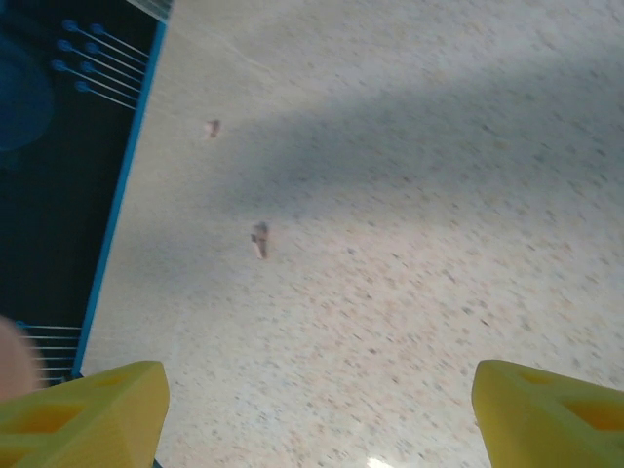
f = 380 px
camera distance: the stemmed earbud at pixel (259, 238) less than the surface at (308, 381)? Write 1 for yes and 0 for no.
0
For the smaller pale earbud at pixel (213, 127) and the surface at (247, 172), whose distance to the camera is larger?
It's the smaller pale earbud at pixel (213, 127).
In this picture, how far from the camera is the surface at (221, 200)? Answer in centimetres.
Depth: 43.3 centimetres.
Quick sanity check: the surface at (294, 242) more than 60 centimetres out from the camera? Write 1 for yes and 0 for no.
0
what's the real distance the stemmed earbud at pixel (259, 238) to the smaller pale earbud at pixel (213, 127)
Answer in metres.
Estimated: 0.197 metres.
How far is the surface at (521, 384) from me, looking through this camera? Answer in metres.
0.075 metres from the camera.
